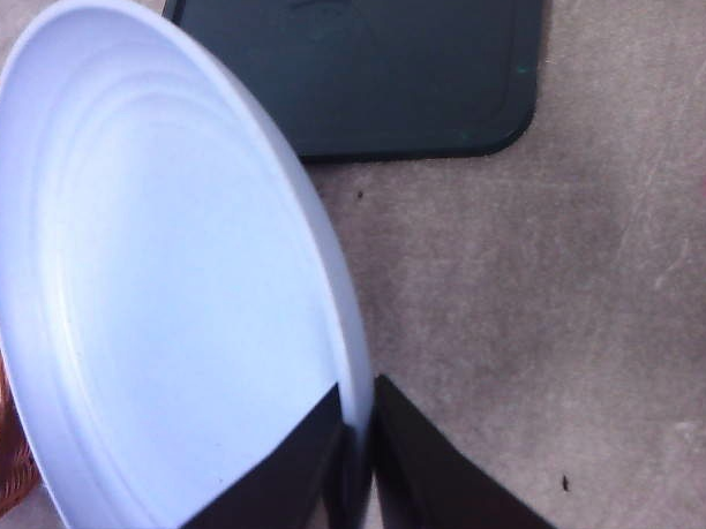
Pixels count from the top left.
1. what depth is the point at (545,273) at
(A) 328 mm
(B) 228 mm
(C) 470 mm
(B)
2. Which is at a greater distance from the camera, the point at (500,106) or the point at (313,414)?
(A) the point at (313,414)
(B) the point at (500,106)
(B)
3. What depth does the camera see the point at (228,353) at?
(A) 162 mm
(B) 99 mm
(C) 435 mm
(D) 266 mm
(A)
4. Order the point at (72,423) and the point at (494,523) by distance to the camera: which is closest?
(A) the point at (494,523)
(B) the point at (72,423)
(A)
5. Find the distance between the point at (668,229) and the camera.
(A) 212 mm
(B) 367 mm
(A)
